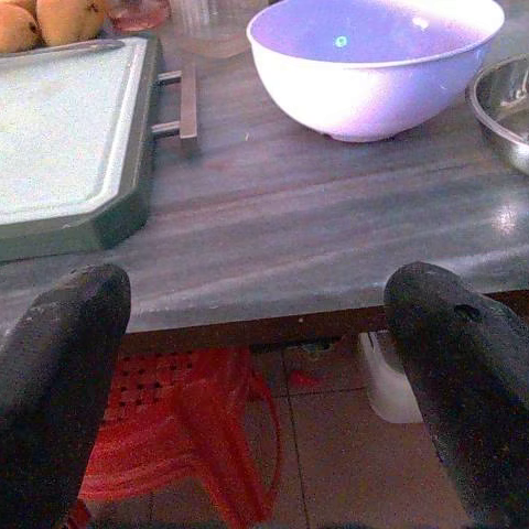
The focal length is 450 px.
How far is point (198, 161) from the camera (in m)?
0.282
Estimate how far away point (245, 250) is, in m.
0.221
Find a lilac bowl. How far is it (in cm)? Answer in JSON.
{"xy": [360, 71], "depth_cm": 21.1}
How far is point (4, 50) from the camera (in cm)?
42.0
